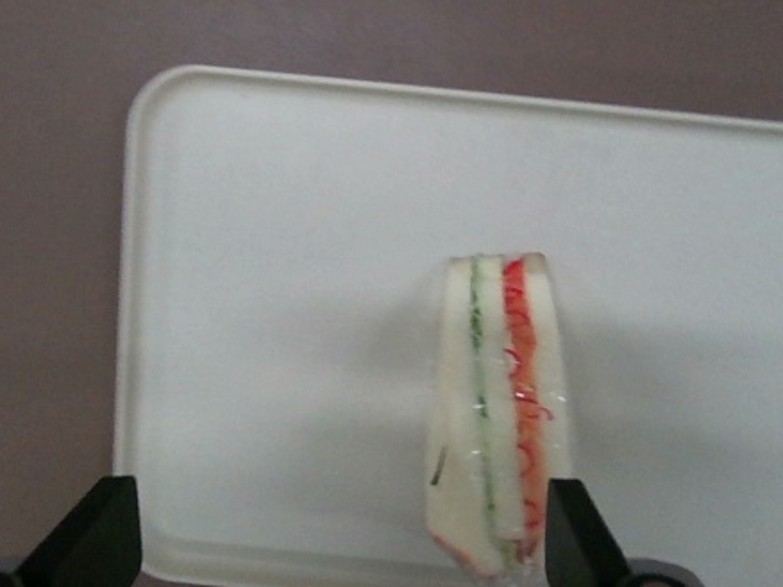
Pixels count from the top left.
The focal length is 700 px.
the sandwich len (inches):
5.7
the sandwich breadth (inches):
2.6
